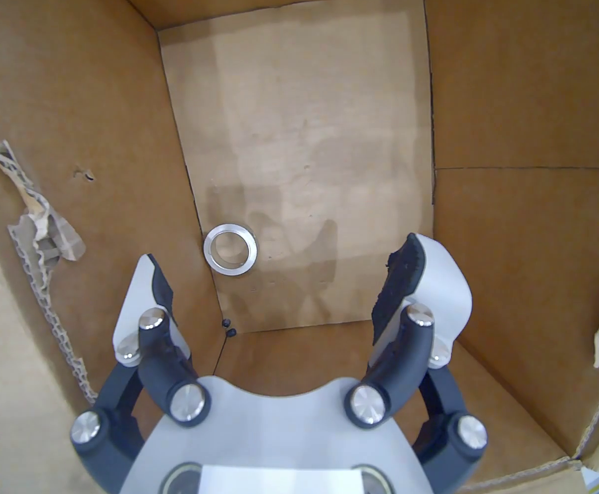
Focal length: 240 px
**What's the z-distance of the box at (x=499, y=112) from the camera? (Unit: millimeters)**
136 mm, roughly.

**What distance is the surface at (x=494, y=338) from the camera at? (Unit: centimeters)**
16.7 cm, roughly.

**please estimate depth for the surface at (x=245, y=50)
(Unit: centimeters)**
The surface at (x=245, y=50) sits about 17.5 cm away.

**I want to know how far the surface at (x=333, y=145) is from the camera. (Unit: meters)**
The camera is 0.201 m from the surface at (x=333, y=145).

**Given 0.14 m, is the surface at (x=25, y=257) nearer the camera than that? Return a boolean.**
True

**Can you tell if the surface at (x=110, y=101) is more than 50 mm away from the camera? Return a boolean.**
True

